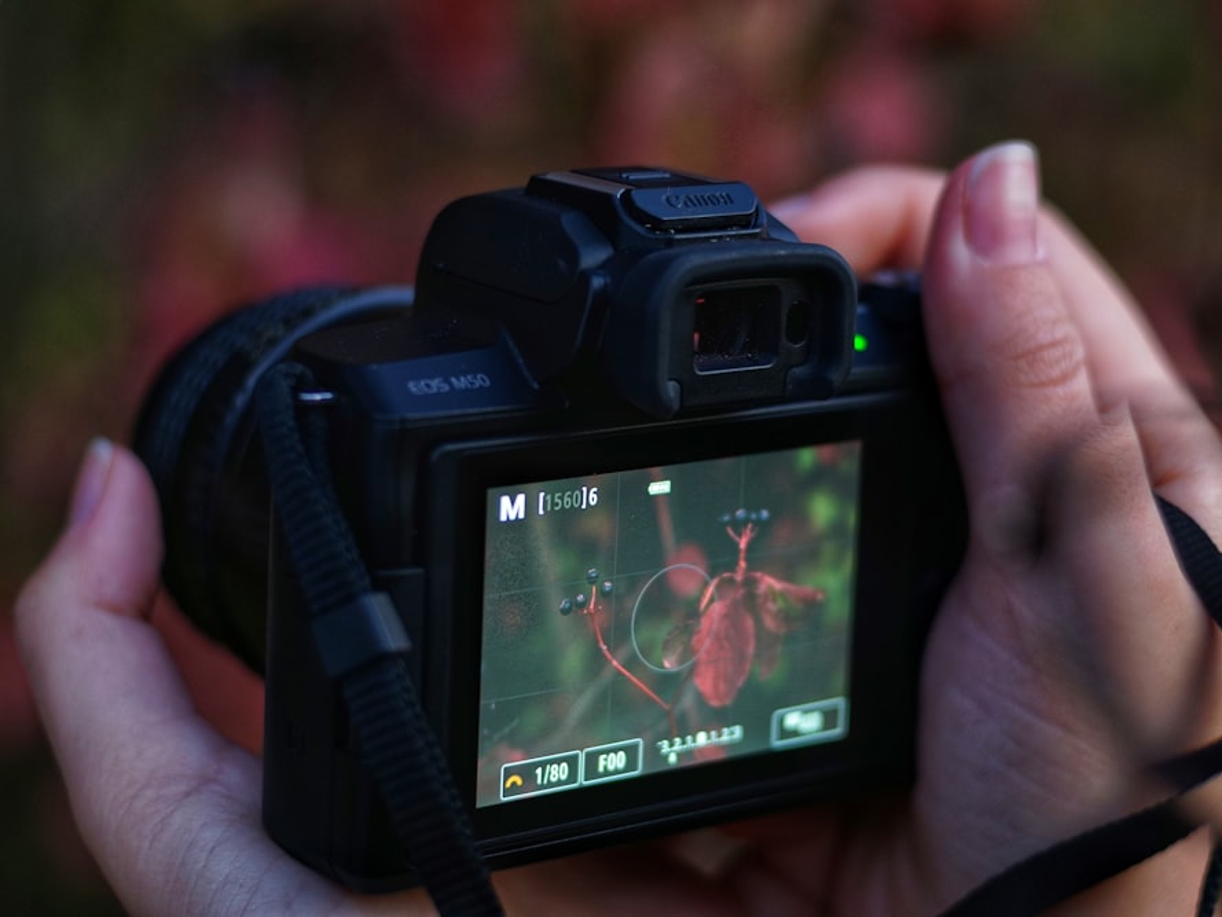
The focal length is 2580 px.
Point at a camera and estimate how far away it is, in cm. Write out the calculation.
Position in the image: (582, 518)
Endpoints: (169, 546), (960, 491)
Size in pixels = sqrt((960 - 169)^2 + (546 - 491)^2) = 793 px
Actual size: about 12.0 cm
Depth = focal length * actual size / size in pixels = 2580 * 12.0 / 793 = 39.0 cm
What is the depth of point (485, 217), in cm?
39.5
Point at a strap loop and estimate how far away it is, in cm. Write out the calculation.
Position in the image: (359, 634)
Endpoints: (316, 649), (399, 617)
Size in pixels = sqrt((399 - 316)^2 + (649 - 617)^2) = 89 px
Actual size: about 1.2 cm
Depth = focal length * actual size / size in pixels = 2580 * 1.2 / 89 = 34.8 cm
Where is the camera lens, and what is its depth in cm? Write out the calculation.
Position in the image: (227, 458)
Endpoints: (191, 620), (265, 301)
Size in pixels = sqrt((265 - 191)^2 + (620 - 301)^2) = 327 px
Actual size: about 5.6 cm
Depth = focal length * actual size / size in pixels = 2580 * 5.6 / 327 = 44.2 cm
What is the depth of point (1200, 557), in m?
0.398
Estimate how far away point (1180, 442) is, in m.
0.405
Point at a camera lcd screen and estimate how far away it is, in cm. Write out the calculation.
Position in the image: (664, 619)
Endpoints: (480, 710), (857, 523)
Size in pixels = sqrt((857 - 480)^2 + (710 - 523)^2) = 421 px
Actual size: about 6.5 cm
Depth = focal length * actual size / size in pixels = 2580 * 6.5 / 421 = 39.8 cm
